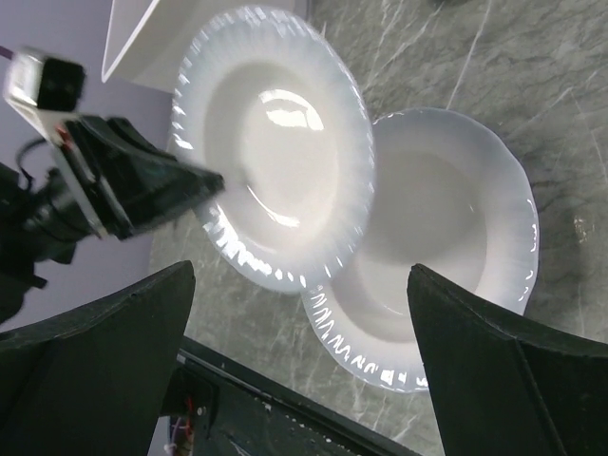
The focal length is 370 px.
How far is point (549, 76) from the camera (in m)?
0.25
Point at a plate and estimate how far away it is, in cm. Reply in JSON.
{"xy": [454, 209], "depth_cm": 28.9}
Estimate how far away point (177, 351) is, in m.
0.13
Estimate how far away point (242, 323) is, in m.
0.49
